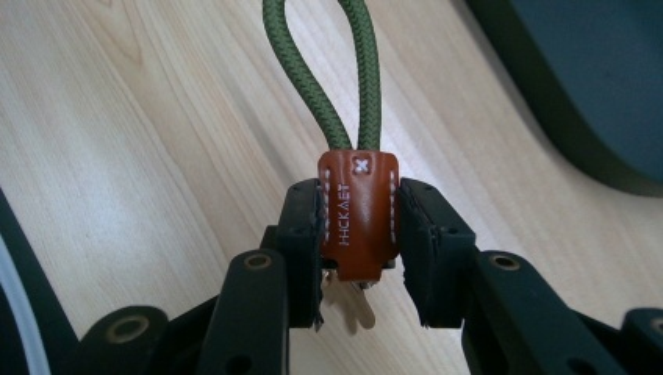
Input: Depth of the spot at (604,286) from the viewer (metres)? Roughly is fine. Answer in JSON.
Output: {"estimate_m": 0.19}
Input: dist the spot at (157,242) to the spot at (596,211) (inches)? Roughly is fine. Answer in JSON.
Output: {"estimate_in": 10}
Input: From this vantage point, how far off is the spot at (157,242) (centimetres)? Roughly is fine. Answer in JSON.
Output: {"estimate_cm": 18}
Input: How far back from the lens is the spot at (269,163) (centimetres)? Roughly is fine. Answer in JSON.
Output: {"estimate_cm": 19}
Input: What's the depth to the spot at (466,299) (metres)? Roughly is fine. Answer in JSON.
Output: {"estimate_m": 0.07}
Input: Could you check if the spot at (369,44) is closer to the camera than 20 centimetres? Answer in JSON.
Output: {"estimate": true}
